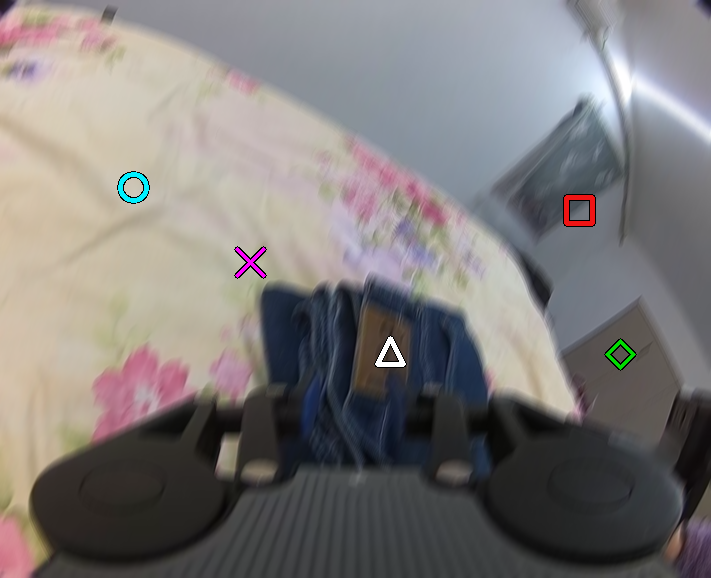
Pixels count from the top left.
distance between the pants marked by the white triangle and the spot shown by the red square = 2.86 m
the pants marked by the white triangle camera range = 0.28 m
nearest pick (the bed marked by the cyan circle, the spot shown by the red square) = the bed marked by the cyan circle
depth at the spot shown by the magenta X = 0.29 m
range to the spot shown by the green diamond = 2.28 m
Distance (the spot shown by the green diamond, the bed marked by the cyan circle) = 3.35 m
